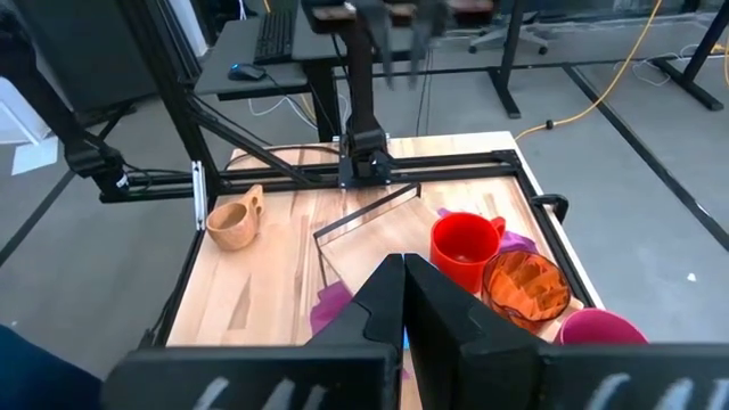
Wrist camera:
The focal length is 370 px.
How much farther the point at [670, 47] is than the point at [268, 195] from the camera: 7.8 feet.
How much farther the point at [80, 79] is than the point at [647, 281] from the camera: 3.1 feet.
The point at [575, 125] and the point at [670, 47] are 5.6 feet apart.
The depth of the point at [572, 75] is 10.1 feet.
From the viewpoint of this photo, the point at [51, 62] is 8.1 feet away.
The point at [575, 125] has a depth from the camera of 8.3 feet.
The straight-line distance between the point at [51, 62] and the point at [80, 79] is 0.6 feet.
